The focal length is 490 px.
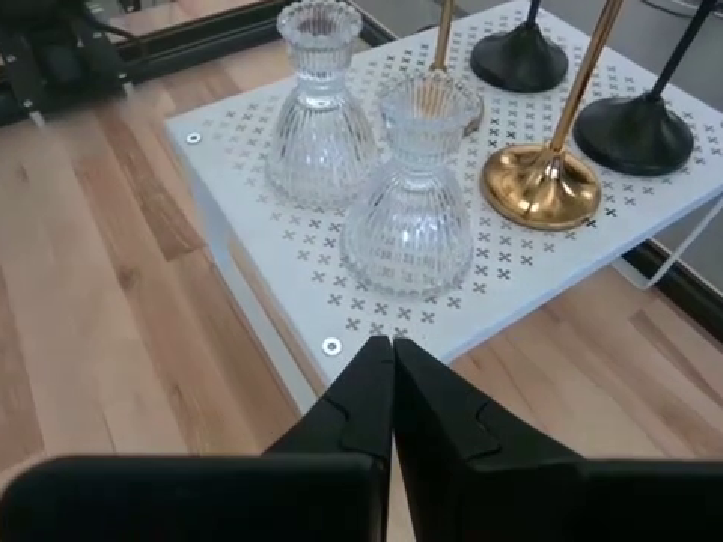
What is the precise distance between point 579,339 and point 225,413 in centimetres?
28.8

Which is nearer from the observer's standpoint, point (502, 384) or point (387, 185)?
point (387, 185)

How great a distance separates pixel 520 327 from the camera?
1.357 ft

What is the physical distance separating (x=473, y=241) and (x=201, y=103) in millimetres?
453

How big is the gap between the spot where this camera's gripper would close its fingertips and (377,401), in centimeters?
3.6

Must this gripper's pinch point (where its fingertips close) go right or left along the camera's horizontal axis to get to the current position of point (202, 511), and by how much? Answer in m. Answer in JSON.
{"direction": "left", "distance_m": 0.019}

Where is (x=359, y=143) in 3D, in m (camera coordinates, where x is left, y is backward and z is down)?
(0.001, -0.275, -0.071)

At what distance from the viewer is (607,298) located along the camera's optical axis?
1.416 ft

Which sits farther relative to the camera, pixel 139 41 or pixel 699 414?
pixel 139 41

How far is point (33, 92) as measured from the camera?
1.784 ft

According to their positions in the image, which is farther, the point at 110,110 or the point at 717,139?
the point at 110,110

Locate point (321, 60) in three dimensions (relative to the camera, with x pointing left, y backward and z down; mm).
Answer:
(19, -228, -98)

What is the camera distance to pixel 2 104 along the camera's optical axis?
54.5cm

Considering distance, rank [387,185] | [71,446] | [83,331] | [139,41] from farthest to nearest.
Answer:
[139,41] → [83,331] → [71,446] → [387,185]

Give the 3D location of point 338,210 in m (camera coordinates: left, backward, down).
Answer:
(0.013, -0.274, -0.034)

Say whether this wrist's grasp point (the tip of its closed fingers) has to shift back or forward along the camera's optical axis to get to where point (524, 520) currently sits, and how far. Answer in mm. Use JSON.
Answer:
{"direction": "back", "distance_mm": 64}

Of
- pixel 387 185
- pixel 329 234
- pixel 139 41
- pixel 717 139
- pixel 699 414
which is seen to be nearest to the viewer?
pixel 387 185

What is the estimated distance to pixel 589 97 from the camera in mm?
342

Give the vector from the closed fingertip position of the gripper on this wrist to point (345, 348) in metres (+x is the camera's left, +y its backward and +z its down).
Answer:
(0.014, -0.113, 0.016)

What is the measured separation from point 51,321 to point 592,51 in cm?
43.0

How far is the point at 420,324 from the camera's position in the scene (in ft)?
0.757

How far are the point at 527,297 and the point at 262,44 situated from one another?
574 millimetres

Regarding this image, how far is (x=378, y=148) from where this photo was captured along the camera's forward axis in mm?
306

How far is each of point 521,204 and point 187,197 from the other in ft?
1.143

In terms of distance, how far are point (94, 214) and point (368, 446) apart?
0.500 metres

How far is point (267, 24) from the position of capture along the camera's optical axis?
0.668m

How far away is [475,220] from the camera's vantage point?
0.890ft
